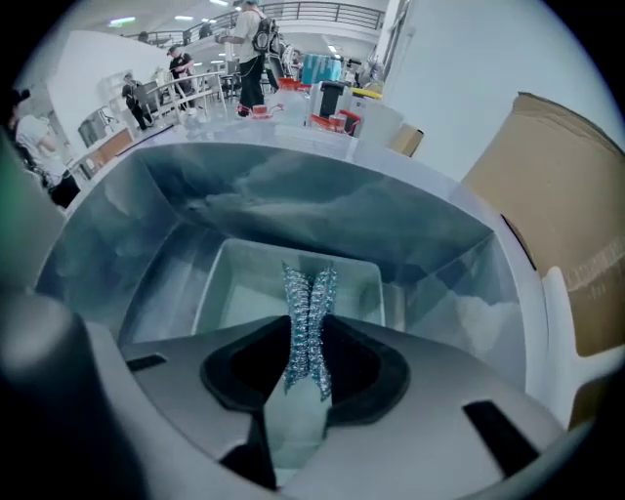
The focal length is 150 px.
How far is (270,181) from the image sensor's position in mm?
94

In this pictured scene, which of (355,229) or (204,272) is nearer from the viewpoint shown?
(355,229)

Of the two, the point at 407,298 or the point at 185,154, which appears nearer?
the point at 185,154

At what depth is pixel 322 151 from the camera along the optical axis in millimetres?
75

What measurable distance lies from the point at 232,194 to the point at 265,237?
5.8cm

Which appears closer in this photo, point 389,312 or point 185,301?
point 185,301

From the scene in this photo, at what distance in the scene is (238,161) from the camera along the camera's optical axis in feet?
0.278

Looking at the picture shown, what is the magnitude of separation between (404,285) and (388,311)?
4.1 cm

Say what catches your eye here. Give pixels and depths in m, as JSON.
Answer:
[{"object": "scrubber", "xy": [310, 304], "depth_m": 0.103}, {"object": "pan", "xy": [229, 284], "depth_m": 0.138}]

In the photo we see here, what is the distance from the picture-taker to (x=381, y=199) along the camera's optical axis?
8.5cm

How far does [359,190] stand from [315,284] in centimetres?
7.3

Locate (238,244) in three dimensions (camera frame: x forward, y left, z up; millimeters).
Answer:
(134, 70, 0)

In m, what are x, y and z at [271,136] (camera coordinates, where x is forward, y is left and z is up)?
(0.082, 0.025, 0.071)

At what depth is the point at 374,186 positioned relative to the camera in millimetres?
79

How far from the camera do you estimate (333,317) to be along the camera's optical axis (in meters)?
0.094

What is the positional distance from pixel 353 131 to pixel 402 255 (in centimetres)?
62.5

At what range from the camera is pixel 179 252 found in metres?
0.154

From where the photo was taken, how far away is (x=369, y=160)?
0.077 metres
